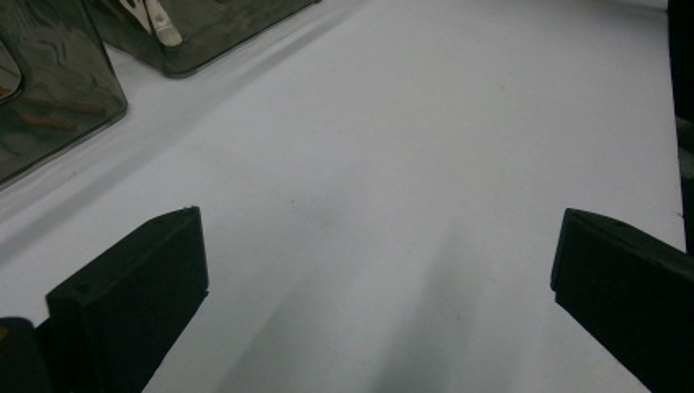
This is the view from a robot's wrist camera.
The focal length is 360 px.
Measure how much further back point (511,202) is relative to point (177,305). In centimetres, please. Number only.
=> 10
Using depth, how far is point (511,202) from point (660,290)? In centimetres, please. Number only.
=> 11
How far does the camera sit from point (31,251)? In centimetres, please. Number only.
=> 13
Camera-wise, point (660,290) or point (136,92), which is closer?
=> point (660,290)
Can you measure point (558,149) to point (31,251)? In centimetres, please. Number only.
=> 25
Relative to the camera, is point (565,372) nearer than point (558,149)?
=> yes
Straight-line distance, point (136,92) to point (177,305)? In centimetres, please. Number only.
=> 15
